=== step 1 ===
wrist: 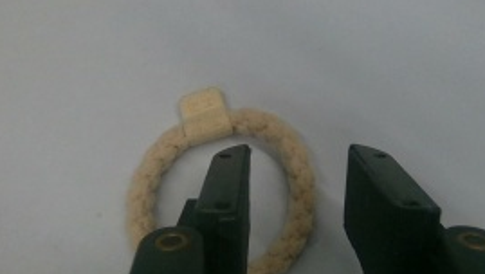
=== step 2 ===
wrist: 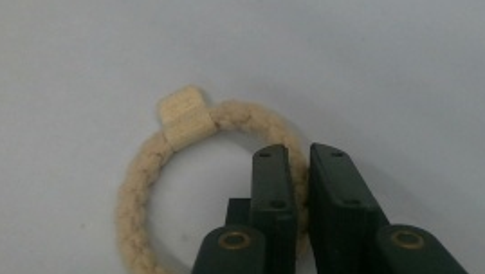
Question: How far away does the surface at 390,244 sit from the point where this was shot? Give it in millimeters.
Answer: 63mm

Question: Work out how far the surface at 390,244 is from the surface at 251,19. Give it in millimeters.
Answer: 89mm

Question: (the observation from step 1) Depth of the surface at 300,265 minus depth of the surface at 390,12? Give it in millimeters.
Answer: -22mm

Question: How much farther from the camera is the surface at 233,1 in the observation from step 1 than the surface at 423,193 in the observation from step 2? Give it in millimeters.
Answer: 21mm

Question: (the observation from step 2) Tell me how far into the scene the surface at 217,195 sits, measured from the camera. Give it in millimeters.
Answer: 115mm

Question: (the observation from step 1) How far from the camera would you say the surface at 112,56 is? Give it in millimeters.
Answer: 131mm

